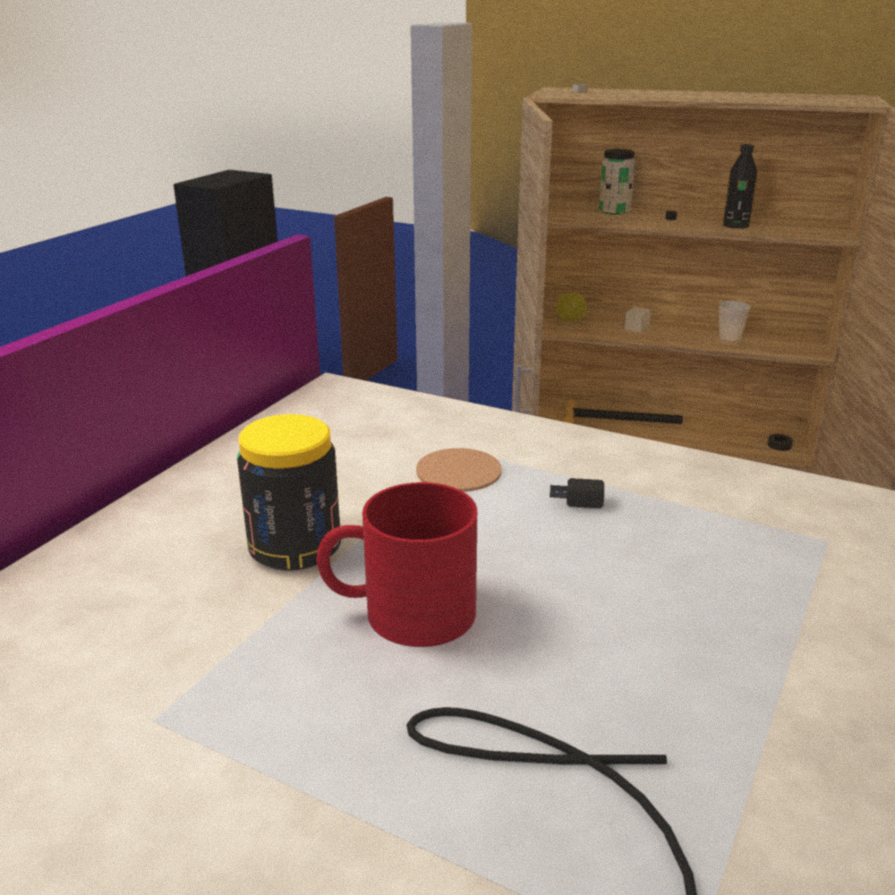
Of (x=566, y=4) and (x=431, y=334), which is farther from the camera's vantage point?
(x=566, y=4)

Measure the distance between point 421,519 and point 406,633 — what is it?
0.097m

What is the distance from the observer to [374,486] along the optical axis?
0.912 m

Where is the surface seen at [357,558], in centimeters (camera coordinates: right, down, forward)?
(-7.9, 9.7, 79.9)

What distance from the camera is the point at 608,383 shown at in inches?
101.20

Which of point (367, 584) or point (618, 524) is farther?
point (618, 524)

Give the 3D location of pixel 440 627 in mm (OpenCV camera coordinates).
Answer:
(-5, 137, 687)

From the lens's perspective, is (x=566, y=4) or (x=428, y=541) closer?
(x=428, y=541)

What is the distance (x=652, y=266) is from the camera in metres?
2.392

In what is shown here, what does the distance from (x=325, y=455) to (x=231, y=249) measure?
109.17 inches

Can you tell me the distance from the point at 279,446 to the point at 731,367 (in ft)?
6.410

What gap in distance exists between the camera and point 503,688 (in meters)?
0.651

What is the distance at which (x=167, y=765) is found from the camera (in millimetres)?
588

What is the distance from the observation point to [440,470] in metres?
0.933

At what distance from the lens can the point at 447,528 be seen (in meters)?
0.736

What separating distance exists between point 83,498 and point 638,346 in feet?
5.403

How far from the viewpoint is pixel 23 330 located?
4055 millimetres

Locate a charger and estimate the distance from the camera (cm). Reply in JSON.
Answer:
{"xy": [581, 492], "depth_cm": 86.1}

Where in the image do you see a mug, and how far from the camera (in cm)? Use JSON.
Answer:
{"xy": [413, 573], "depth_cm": 66.0}
